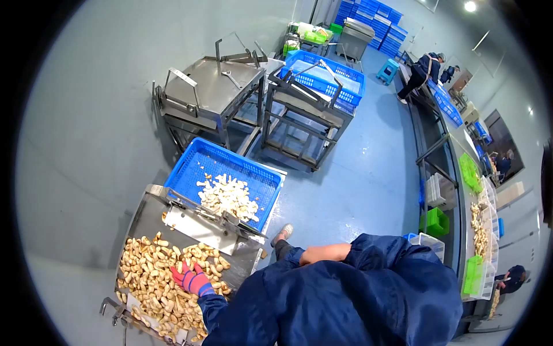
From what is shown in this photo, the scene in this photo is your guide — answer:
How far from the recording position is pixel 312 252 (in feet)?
1.263

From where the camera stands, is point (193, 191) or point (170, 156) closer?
point (193, 191)

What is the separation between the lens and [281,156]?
1.593m

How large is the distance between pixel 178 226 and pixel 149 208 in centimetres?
17.9

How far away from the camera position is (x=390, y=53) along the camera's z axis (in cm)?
508.6

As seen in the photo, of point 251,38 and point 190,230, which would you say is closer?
point 190,230

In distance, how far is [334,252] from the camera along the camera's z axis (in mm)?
354

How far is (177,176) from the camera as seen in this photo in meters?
0.868

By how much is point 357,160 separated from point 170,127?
5.954ft

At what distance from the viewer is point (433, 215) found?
1.373 m

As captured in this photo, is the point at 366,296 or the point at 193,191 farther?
the point at 193,191

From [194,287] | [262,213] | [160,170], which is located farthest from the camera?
[160,170]

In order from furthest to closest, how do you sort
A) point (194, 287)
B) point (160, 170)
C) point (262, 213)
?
1. point (160, 170)
2. point (262, 213)
3. point (194, 287)

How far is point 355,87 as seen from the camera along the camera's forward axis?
45.76 inches

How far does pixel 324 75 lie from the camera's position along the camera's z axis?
1209 mm

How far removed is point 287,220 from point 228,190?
67.2cm

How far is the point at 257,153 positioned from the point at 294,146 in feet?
1.264

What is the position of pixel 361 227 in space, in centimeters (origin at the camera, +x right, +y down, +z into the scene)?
(68.6, 39.8, 148.0)

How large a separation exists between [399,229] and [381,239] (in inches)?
62.05

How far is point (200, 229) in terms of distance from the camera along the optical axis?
0.601 metres

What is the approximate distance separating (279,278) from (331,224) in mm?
1274

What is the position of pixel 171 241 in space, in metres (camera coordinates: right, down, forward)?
(-0.453, 0.229, 0.571)

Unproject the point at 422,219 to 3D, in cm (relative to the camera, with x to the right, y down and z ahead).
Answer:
(153.6, 41.1, 153.6)
